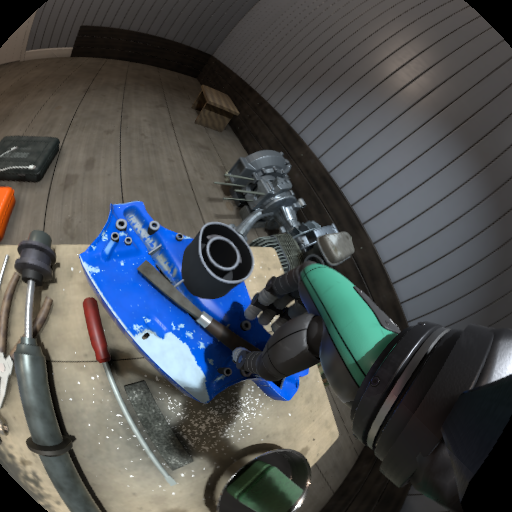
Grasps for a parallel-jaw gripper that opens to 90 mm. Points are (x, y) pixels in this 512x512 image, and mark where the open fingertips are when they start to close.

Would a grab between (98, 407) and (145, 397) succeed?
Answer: No

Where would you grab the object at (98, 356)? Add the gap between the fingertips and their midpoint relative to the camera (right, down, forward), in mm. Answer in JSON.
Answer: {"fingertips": [[101, 382], [120, 375]], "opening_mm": 23, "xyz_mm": [-147, 125, 136]}

